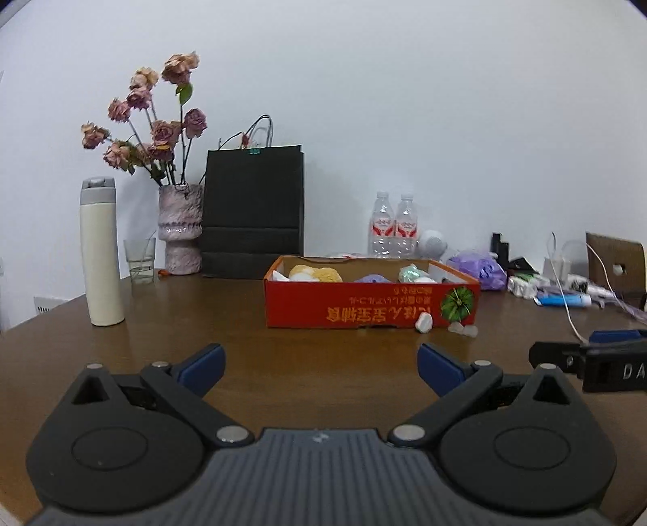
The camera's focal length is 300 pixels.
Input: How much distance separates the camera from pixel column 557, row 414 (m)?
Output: roughly 0.052 m
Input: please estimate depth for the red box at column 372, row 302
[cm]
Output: roughly 42.1 cm
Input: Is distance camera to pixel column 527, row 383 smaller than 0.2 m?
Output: yes
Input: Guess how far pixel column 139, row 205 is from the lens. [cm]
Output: roughly 82.1 cm
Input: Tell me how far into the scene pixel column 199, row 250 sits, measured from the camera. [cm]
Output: roughly 75.9 cm
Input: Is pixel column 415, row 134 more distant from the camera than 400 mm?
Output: yes
